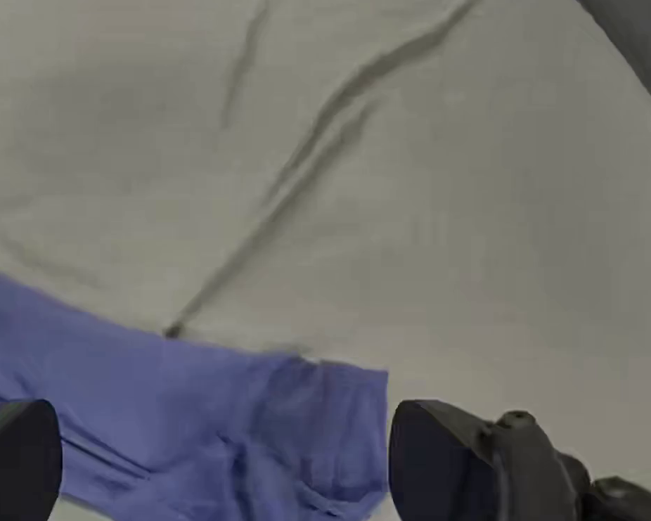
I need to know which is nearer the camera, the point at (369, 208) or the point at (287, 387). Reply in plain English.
Of the point at (369, 208) and the point at (287, 387), the one in front from the camera's view is the point at (287, 387).
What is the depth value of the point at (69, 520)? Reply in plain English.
The camera is separated from the point at (69, 520) by 0.207 meters.
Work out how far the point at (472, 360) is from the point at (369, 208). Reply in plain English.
The actual distance between the point at (472, 360) and the point at (369, 208) is close to 0.156 meters.
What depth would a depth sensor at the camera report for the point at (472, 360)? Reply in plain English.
Relative to the camera, the point at (472, 360) sits at a depth of 0.304 meters.
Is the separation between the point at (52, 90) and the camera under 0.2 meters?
no
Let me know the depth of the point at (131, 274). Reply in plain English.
Looking through the camera, the point at (131, 274) is about 0.297 meters away.
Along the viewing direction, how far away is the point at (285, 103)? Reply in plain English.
The estimated depth of the point at (285, 103) from the camera is 0.409 meters.
